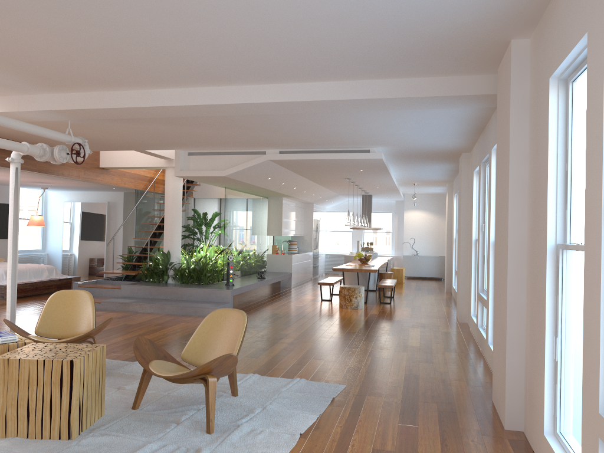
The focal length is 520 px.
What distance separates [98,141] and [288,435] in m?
6.03

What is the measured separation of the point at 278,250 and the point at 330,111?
8.40m

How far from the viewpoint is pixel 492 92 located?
458 cm

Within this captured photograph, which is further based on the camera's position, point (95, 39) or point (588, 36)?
point (95, 39)

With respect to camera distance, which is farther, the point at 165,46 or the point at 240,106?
the point at 240,106

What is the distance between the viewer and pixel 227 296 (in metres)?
8.96

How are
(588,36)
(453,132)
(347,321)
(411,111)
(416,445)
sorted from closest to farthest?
(588,36)
(416,445)
(411,111)
(453,132)
(347,321)

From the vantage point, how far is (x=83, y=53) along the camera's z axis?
14.0 feet

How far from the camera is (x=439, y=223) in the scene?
16787 millimetres

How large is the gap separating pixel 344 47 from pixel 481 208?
3.60 metres

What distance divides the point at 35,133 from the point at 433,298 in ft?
28.4

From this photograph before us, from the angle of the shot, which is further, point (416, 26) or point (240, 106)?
point (240, 106)

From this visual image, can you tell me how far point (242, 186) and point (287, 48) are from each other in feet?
21.2

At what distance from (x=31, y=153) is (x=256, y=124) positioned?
2.60 meters

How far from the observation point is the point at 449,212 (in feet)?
42.5

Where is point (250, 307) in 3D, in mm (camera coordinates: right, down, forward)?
(-936, 1470, 9482)

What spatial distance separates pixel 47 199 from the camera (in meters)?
14.2

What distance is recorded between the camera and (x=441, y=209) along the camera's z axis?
16780 mm

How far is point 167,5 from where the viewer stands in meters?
3.31

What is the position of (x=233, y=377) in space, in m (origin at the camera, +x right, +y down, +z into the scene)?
(-0.56, 1.24, 4.29)

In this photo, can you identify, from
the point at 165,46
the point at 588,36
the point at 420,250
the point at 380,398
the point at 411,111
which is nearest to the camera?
the point at 588,36

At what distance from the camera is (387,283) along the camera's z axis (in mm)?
10634

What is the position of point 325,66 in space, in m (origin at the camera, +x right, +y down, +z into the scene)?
(0.20, -1.37, 4.46)
